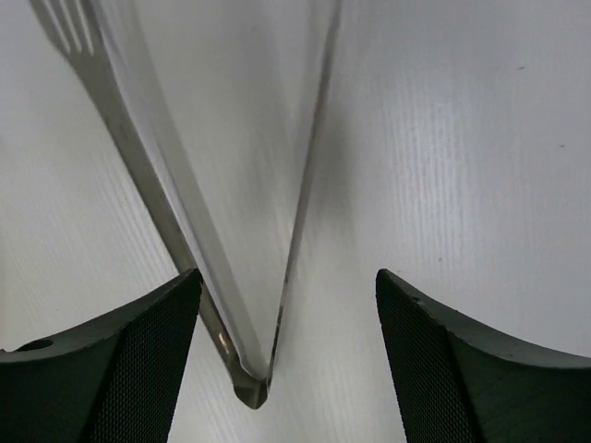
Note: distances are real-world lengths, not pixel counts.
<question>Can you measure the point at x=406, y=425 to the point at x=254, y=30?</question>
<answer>Roughly 0.177 m.</answer>
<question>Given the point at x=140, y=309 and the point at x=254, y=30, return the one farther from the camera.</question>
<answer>The point at x=254, y=30.</answer>
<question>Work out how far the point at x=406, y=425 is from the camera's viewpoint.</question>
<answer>Roughly 0.111 m.</answer>
